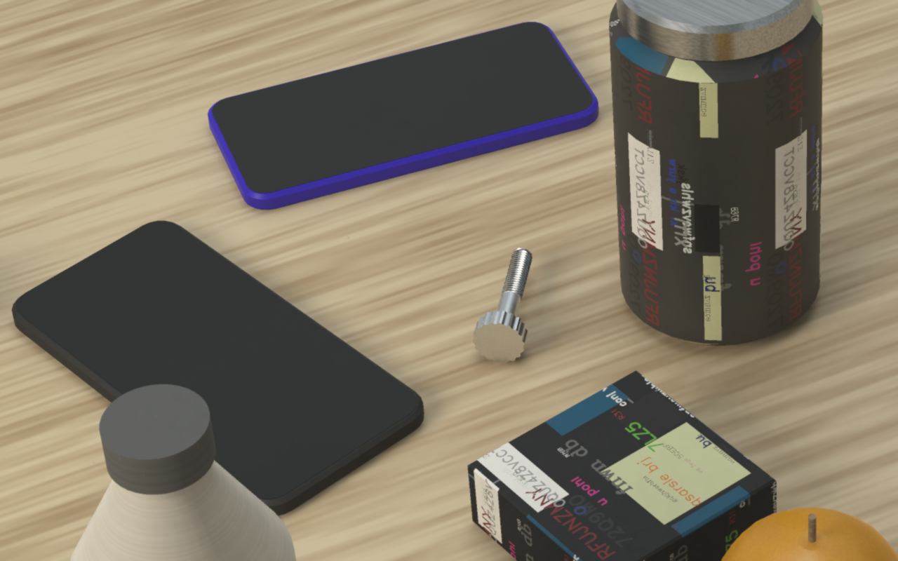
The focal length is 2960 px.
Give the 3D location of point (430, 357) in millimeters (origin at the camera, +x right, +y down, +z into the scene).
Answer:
(-7, 28, 1085)

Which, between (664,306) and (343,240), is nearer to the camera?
(664,306)

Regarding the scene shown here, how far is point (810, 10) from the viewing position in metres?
1.01

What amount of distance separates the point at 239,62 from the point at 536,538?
33.4 centimetres

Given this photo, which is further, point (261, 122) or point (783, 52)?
point (261, 122)

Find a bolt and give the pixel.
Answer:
(504, 322)

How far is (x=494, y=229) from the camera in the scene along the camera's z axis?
1.14 metres

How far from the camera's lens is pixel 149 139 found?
120.1 centimetres

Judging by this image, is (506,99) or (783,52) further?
(506,99)

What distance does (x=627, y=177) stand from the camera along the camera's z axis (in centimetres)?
104.7

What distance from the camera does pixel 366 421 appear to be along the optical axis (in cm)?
104.9

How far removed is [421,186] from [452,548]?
202 mm

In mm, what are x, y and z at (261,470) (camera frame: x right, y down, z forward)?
(-65, 66, 1033)

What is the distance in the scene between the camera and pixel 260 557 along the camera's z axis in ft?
2.68

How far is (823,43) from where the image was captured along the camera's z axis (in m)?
1.22

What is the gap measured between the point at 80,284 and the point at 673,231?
0.761ft

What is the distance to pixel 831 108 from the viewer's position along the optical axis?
46.64 inches

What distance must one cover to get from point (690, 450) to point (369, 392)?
0.13 m
